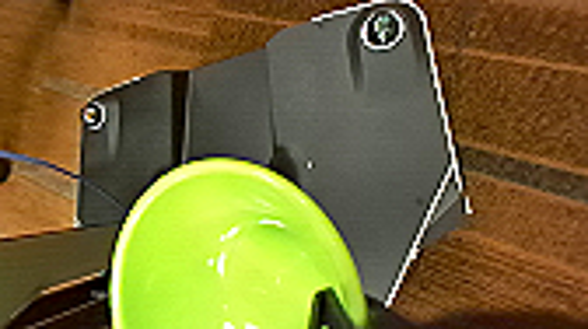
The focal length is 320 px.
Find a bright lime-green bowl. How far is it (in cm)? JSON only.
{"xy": [232, 250], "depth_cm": 16.3}
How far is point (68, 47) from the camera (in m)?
1.114
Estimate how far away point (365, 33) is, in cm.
41.4
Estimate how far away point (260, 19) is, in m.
0.810
